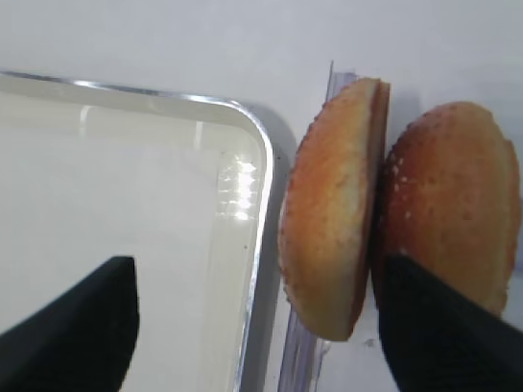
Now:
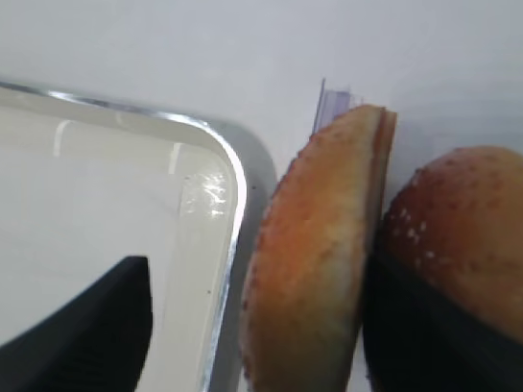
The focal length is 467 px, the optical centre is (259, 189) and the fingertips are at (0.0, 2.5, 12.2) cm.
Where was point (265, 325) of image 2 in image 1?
[298, 240]
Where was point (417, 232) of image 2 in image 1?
[397, 166]
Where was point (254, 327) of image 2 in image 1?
[291, 243]
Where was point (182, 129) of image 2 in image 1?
[217, 109]
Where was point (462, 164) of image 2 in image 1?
[432, 114]
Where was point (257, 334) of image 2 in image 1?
[293, 248]
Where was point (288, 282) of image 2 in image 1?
[313, 207]
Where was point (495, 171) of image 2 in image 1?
[452, 115]
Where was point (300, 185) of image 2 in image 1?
[318, 139]
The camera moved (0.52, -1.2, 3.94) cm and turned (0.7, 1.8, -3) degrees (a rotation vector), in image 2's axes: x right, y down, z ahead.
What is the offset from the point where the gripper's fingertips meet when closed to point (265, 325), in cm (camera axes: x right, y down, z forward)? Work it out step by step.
Match in image 1: (298, 240)
Lens distortion: small
With the camera's turn undone = (298, 240) rotated by (-0.7, -1.8, 3) degrees = (280, 247)
Disparity in y = 247 − 325 = -78 px
Pixels from centre = 247 − 189 = 58 px
Depth = (focal length × move down − pixels from centre × move ahead) ÷ disparity = (467 × (-1.2) − 58 × 3.94) ÷ (-78) = (-560.4 − 228.52) ÷ (-78) = -788.92 ÷ (-78) = 10.1 cm
Right of the camera = (x − centre x) × depth ÷ focal length = (265 − 259) × 10.1 ÷ 467 = 0.1 cm
Down from the camera = (y − centre y) × depth ÷ focal length = (325 − 189) × 10.1 ÷ 467 = 2.9 cm
Offset = (right, down, depth) − fingertips = (0.1, 2.9, 10.1) − (0.0, 2.5, 12.2) = (0.1, 0.4, -2.1) cm
Is that point where the fingertips would close? yes
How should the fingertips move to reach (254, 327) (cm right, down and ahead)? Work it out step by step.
Match in image 1: (291, 243)
Lens distortion: small
With the camera's turn undone = (291, 243) rotated by (-0.7, -1.8, 3) degrees = (273, 250)
Disparity in y = 250 − 327 = -77 px
Pixels from centre = 250 − 189 = 61 px
Depth = (focal length × move down − pixels from centre × move ahead) ÷ disparity = (467 × (-1.2) − 61 × 3.94) ÷ (-77) = (-560.4 − 240.34) ÷ (-77) = -800.74 ÷ (-77) = 10.4 cm
Right of the camera = (x − centre x) × depth ÷ focal length = (254 − 259) × 10.4 ÷ 467 = -0.1 cm
Down from the camera = (y − centre y) × depth ÷ focal length = (327 − 189) × 10.4 ÷ 467 = 3.1 cm
Offset = (right, down, depth) − fingertips = (-0.1, 3.1, 10.4) − (0.0, 2.5, 12.2) = (-0.1, 0.6, -1.8) cm
Is that point where the fingertips would close? yes
